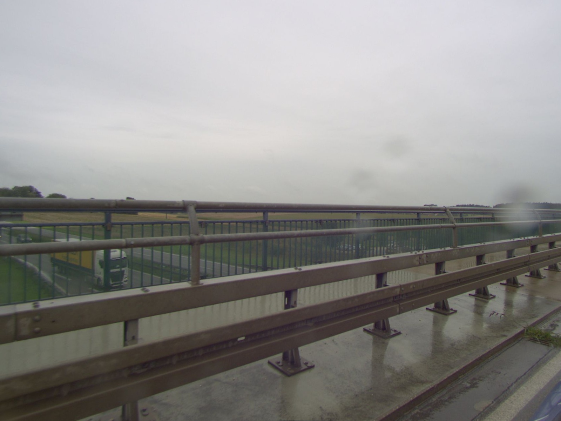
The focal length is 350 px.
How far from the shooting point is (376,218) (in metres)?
7.88

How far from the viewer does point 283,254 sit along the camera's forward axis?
6219 mm

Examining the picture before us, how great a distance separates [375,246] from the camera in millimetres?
7867

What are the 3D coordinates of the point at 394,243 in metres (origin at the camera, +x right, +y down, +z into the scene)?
(2.75, 0.76, 8.27)

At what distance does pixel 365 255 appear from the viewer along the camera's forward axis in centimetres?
760

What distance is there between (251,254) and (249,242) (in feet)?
0.78

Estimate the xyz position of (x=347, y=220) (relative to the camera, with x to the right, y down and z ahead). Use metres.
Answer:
(1.42, 0.21, 7.26)

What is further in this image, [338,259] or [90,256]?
[338,259]

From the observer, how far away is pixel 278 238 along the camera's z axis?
6.14 m

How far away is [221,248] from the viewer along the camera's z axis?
17.9 ft

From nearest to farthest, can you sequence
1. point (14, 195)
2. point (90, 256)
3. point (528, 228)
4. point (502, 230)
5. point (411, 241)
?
point (14, 195)
point (90, 256)
point (411, 241)
point (502, 230)
point (528, 228)

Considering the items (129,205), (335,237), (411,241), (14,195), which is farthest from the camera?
(411,241)

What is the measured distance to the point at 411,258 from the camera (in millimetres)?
8676

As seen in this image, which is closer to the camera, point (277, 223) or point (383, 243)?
point (277, 223)

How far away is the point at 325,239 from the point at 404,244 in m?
2.73

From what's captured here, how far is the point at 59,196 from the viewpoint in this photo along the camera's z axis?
2.12 metres

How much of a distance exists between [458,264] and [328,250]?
11.2ft

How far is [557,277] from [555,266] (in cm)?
137

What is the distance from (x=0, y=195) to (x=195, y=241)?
3326mm

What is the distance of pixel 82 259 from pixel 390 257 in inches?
252

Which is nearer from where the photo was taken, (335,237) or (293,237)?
(293,237)

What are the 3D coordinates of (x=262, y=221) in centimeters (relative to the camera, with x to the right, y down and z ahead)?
(-29, 19, 599)

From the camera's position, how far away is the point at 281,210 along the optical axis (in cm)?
616
